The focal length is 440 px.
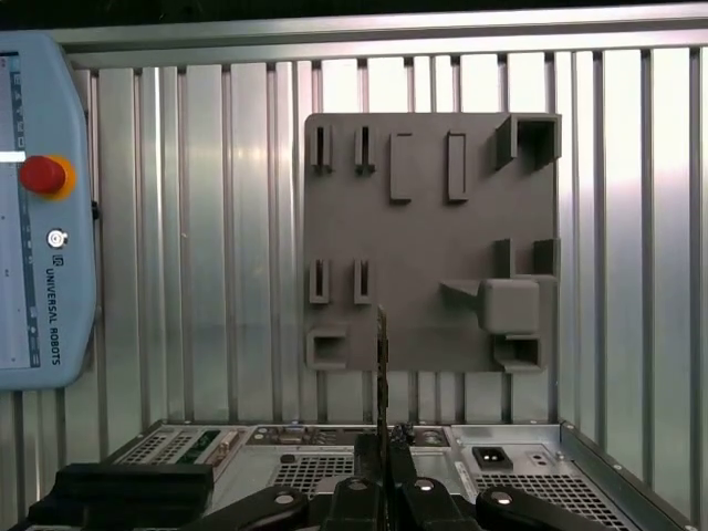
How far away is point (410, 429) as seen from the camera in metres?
0.361

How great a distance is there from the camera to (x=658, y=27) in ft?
1.188

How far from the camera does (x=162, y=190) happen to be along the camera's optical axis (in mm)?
381

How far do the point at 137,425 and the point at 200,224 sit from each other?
0.188m

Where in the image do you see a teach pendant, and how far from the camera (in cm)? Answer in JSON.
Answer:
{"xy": [39, 222], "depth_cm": 35.3}

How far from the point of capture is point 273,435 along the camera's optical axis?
350 mm

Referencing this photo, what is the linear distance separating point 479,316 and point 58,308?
329mm

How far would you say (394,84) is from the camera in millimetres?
372

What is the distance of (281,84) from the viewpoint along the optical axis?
1.232 ft

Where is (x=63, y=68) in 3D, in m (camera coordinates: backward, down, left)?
(-0.354, -0.166, 0.236)

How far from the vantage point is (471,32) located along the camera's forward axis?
371mm

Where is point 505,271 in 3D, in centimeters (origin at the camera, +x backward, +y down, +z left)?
(-34.4, 0.0, -12.0)

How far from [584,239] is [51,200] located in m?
0.441

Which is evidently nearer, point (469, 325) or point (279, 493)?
point (279, 493)

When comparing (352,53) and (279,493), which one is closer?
(279,493)

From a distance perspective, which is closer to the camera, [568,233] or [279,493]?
[279,493]

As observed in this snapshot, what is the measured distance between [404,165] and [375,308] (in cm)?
12.0

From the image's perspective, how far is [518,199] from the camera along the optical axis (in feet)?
1.193

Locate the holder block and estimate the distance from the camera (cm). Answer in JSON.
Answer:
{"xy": [430, 253], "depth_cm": 36.7}
